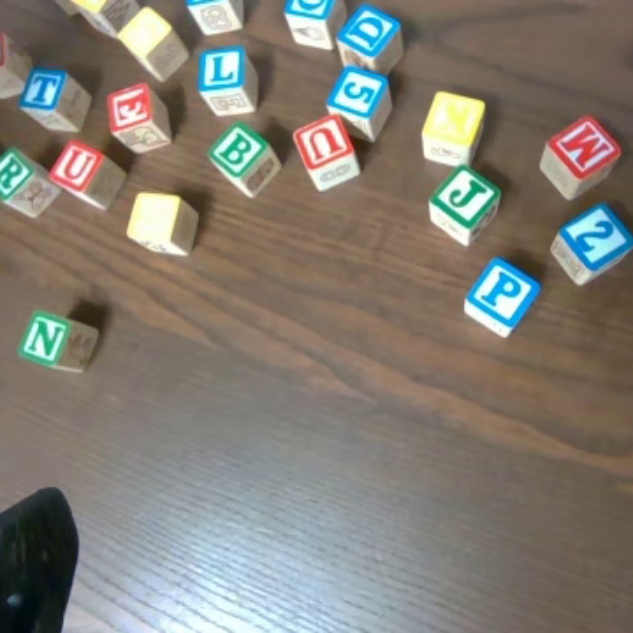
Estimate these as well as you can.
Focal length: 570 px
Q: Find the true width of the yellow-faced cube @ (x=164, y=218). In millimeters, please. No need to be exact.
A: Around 40 mm across.
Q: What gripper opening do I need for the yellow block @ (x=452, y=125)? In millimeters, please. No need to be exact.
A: I'd estimate 30 mm.
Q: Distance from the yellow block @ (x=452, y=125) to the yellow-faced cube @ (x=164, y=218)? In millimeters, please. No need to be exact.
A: ~183 mm
